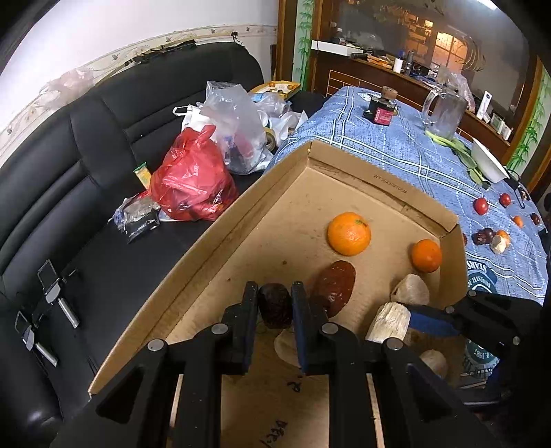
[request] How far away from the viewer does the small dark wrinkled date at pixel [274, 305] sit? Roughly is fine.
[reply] 4 inches
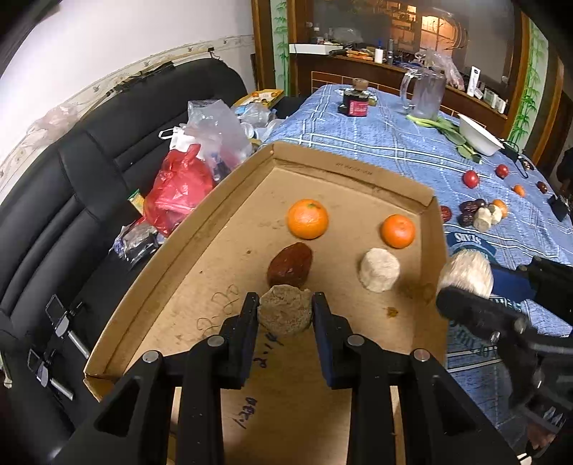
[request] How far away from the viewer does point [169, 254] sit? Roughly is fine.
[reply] 6 inches
